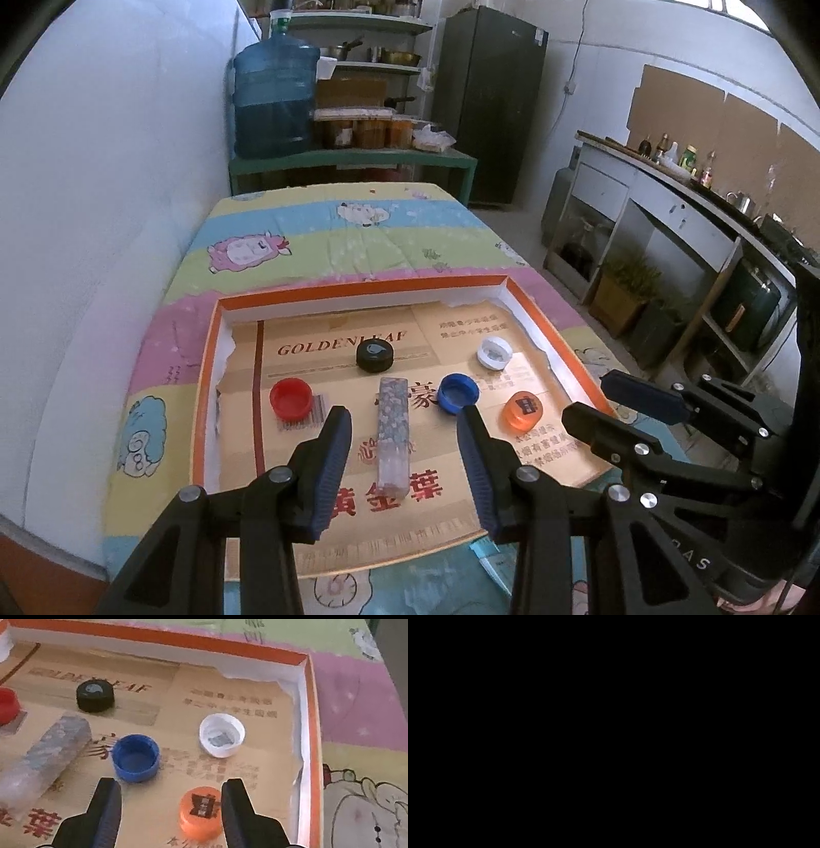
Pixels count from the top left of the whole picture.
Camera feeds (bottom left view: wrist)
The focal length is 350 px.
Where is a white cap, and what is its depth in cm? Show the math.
Location: (222, 735)
Opposite edges: (199, 725), (240, 745)
Span in the image = sqrt((240 - 199)^2 + (745 - 725)^2) = 46 px
Physical span: about 3.1 cm
Depth = focal length * physical span / span in the image = 350 * 3.1 / 46 = 23.6 cm
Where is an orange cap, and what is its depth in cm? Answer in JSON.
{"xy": [202, 809], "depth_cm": 19.0}
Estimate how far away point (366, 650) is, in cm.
34.7
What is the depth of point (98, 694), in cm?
25.8
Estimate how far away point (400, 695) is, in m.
1.084
